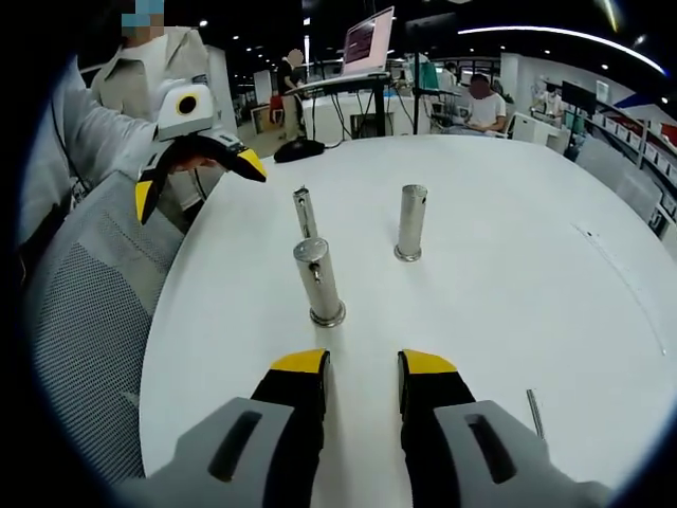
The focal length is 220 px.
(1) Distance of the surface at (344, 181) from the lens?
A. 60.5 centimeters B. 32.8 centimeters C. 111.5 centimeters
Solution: B.
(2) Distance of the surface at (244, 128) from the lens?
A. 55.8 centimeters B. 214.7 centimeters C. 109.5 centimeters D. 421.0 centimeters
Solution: D.
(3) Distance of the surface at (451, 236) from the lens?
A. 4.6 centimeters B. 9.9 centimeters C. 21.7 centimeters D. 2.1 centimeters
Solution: C.
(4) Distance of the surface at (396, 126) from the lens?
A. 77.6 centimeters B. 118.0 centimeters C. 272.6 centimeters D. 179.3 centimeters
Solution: D.
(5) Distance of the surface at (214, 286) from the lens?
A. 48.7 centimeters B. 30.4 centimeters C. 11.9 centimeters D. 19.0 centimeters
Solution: D.
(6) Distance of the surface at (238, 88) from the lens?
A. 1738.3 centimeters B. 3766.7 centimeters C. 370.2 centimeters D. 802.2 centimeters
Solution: C.
